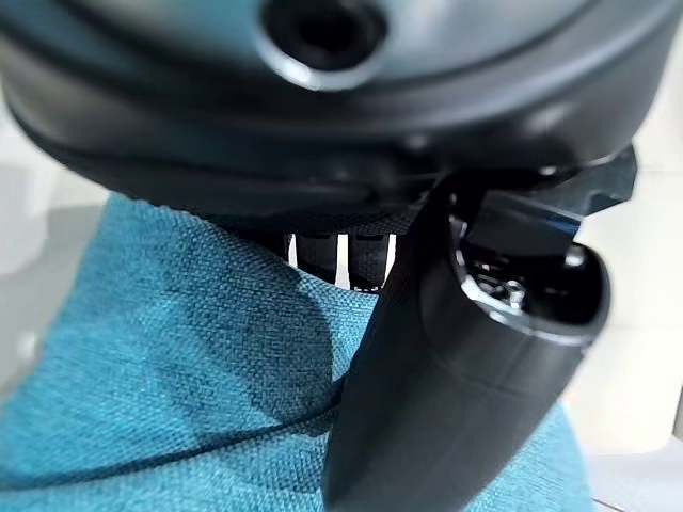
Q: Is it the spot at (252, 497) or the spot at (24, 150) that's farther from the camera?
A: The spot at (24, 150)
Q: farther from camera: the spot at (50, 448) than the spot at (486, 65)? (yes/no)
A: Yes
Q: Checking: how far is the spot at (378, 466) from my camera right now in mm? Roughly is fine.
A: 75mm
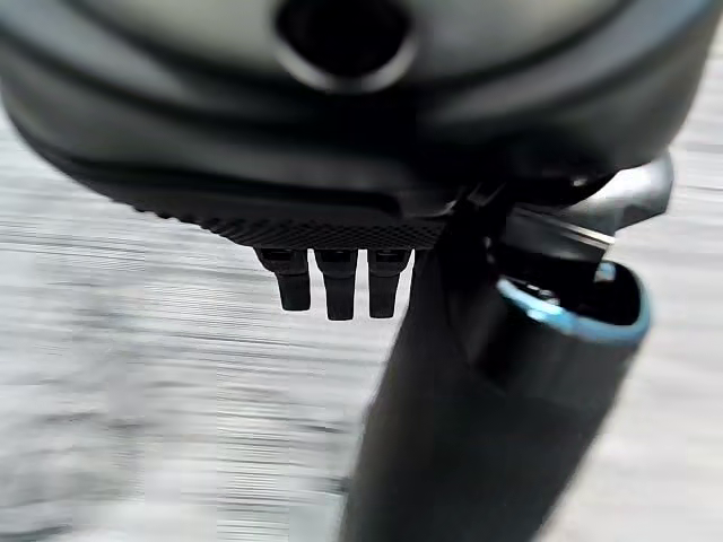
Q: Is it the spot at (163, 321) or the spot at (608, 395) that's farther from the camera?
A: The spot at (163, 321)
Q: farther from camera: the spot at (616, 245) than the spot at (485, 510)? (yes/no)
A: Yes
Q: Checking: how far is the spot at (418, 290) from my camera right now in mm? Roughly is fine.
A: 96mm
